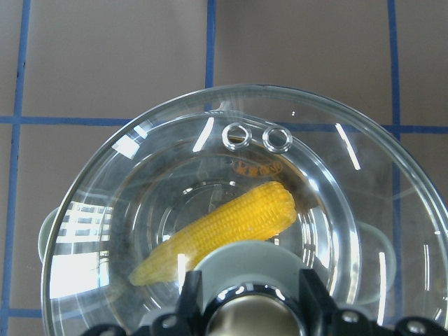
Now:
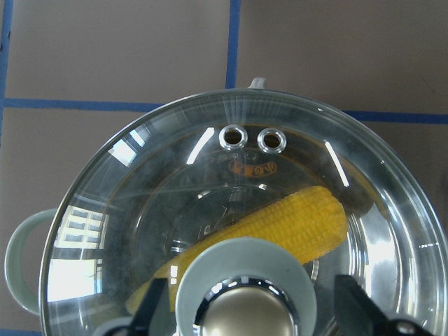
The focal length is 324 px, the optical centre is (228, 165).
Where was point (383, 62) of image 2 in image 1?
[328, 84]
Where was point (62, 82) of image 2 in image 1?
[70, 103]
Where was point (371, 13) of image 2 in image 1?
[318, 46]
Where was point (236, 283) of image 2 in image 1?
moved
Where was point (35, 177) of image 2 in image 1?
[48, 181]
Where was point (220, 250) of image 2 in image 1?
moved
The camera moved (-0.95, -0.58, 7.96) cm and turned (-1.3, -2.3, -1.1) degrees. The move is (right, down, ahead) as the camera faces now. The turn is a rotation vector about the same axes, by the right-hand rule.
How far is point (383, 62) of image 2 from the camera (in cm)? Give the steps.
Same point in image 1: (328, 84)
Lens distortion: small
With the camera's turn undone = (328, 84) rotated by (1.3, 2.3, 1.1) degrees = (345, 77)
Parallax in x = 345 - 383 = -38 px
Pixels from centre = 345 - 228 = 117 px
Depth = (focal length * move right - pixels from centre * move ahead) / parallax = (324 * (-0.95) - 117 * 7.96) / (-38) = (-307.8 - 931.32) / (-38) = -1239.12 / (-38) = 32.6 cm
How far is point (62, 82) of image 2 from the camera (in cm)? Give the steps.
Same point in image 1: (70, 103)
Lens distortion: small
With the camera's turn undone = (70, 103) rotated by (1.3, 2.3, 1.1) degrees = (86, 94)
Parallax in x = 86 - 62 = 24 px
Pixels from centre = 86 - 228 = -142 px
Depth = (focal length * move right - pixels from centre * move ahead) / parallax = (324 * (-0.95) - (-142) * 7.96) / 24 = (-307.8 - (-1130.32)) / 24 = 822.52 / 24 = 34.3 cm
